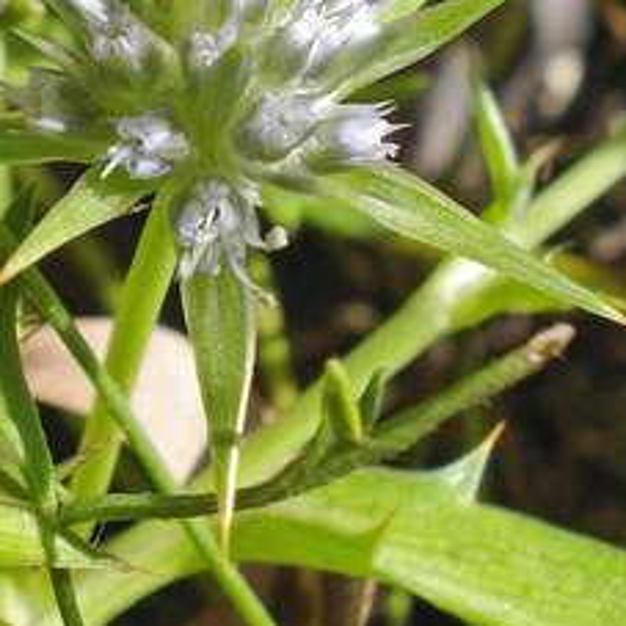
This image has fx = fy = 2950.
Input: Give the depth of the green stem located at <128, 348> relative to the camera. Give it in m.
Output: 0.110 meters.
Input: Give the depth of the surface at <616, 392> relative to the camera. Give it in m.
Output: 0.155 meters.
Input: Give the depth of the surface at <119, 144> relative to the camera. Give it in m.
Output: 0.099 meters.
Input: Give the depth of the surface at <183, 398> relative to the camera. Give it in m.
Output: 0.132 meters.
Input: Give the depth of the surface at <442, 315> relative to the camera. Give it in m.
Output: 0.124 meters.
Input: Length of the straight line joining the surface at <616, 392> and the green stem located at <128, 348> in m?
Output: 0.052 meters.
